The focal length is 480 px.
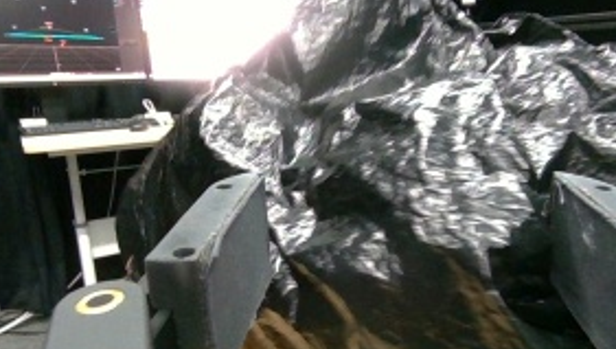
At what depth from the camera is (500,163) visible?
101mm

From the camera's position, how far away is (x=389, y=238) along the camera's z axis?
0.096 metres

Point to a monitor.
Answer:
(33, 20)

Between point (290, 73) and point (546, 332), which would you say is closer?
point (546, 332)

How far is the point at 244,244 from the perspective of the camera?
3.40 inches

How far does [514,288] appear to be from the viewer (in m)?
0.087

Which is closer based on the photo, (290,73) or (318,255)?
(318,255)

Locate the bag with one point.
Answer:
(419, 137)

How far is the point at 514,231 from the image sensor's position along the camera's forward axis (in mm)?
89

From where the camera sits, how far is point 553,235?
8.9 cm

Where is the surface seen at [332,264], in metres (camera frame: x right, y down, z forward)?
(0.005, 0.019, 0.100)

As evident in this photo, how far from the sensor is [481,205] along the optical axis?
0.092 m

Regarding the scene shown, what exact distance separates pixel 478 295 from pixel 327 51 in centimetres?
9.8

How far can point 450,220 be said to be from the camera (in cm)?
9.1

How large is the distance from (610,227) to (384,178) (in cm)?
4.4

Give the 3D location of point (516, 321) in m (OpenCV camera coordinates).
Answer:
(0.039, 0.028, 0.085)

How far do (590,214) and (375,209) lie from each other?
4.1 centimetres

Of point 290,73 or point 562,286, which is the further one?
point 290,73

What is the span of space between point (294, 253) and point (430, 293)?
3.3 centimetres
